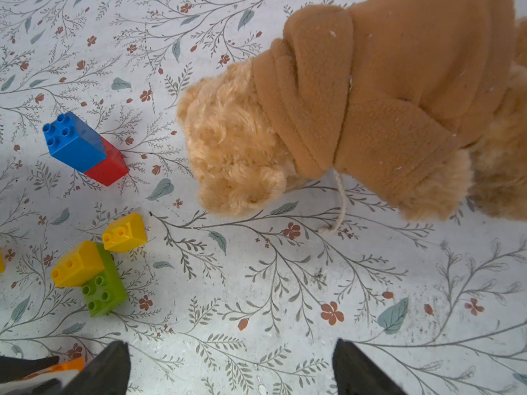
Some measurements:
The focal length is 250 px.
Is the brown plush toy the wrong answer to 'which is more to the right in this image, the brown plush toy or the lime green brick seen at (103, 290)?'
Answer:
no
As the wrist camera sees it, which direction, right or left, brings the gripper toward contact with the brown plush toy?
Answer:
right
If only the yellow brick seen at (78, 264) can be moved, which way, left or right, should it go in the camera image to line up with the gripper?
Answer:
right
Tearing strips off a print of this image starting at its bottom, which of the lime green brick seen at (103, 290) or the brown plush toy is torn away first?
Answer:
the lime green brick
